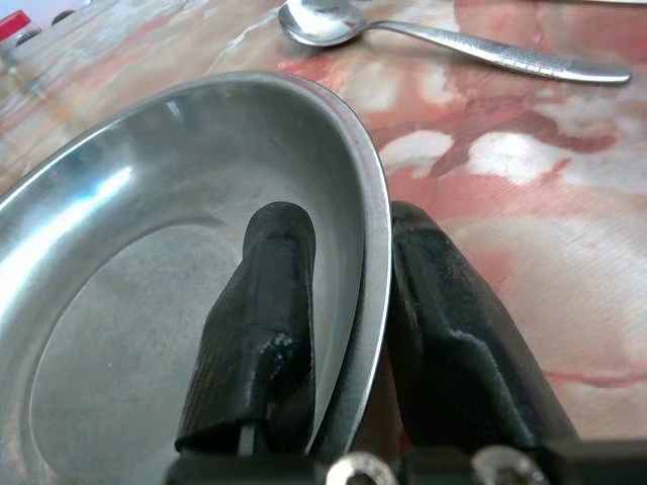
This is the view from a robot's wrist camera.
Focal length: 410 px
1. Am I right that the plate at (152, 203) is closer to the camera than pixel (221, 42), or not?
yes
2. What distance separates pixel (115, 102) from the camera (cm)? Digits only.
30.3
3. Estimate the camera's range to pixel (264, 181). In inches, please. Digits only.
6.3
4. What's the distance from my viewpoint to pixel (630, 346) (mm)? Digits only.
87
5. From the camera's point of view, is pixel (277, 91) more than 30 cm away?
no
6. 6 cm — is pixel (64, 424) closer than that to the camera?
no
